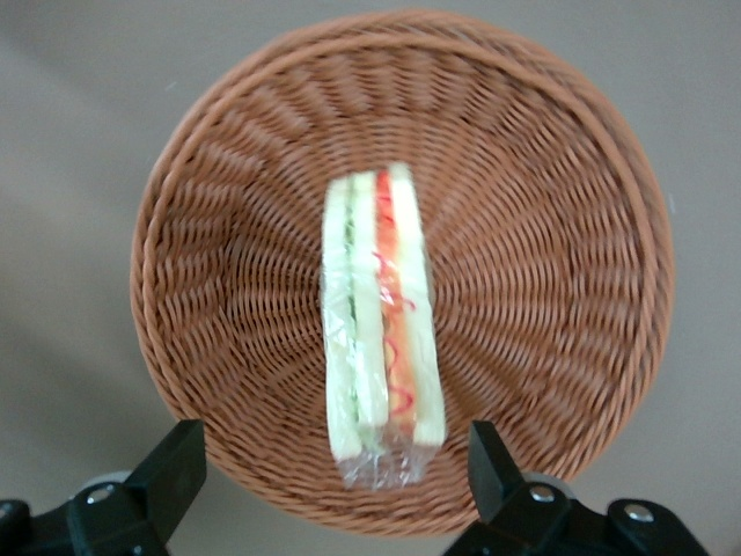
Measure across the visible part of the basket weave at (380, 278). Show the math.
Real size ≈ 28.9 cm
Edge pixels: (156, 385), (643, 154)
Size in the image = √((643 - 156)² + (385 - 154)²) = 539 px
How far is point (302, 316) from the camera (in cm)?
29.6
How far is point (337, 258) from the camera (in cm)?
21.5
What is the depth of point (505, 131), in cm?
25.7
